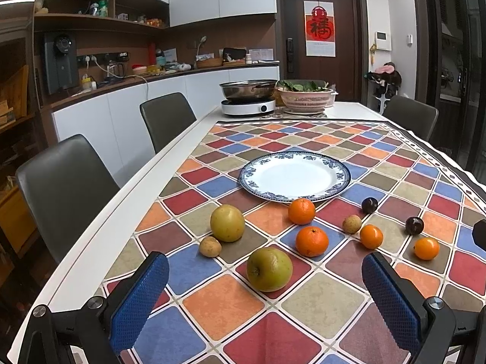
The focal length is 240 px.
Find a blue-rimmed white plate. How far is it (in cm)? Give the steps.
Location: (281, 176)
Endpoints: (238, 179), (350, 174)
Apparent size = √((350 − 238)² + (179 − 174)²) = 112 px
Actual size ≈ 21.7 cm
Depth = focal length × actual size ÷ apparent size = 240 × 21.7 ÷ 112 = 46.5 cm
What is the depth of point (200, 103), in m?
2.065
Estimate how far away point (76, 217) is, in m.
0.598
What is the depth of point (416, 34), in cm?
141.3
